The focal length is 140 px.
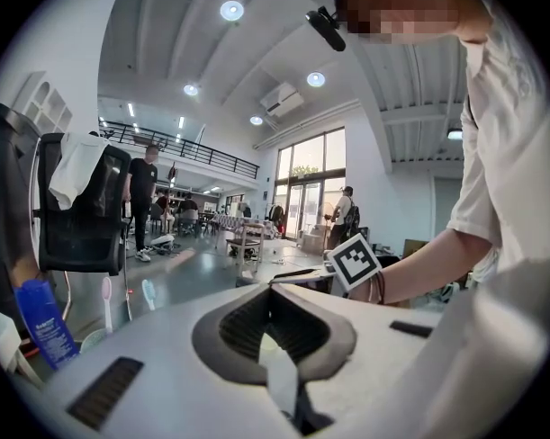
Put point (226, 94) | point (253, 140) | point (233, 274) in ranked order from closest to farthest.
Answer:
point (233, 274), point (226, 94), point (253, 140)

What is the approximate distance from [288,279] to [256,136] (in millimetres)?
7550

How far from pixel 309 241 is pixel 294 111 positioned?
517.9cm

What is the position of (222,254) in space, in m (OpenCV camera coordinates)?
(-0.997, 0.669, 2.464)

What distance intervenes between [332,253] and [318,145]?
18.477 feet

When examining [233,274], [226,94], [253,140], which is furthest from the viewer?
[253,140]

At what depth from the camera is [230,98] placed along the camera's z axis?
436.0cm

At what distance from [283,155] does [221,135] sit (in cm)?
297.6

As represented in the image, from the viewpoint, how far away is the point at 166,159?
404.8cm

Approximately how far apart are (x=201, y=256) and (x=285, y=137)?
5.68 metres

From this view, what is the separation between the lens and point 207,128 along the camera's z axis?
4891 mm

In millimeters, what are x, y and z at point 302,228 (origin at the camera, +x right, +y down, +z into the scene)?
(1016, 358, 5055)

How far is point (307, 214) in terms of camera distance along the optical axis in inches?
195.26

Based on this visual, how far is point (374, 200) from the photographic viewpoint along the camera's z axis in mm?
3122

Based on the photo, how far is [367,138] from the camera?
10.502 feet

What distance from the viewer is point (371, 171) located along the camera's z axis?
3178 mm

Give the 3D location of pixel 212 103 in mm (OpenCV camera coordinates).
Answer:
(-2708, -5113, 4552)

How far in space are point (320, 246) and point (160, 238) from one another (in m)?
3.71

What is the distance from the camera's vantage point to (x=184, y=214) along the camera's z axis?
3.09 m

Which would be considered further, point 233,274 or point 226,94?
point 226,94

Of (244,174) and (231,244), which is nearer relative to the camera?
(231,244)

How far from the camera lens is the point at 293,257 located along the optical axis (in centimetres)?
301.9

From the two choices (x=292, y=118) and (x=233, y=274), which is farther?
(x=292, y=118)
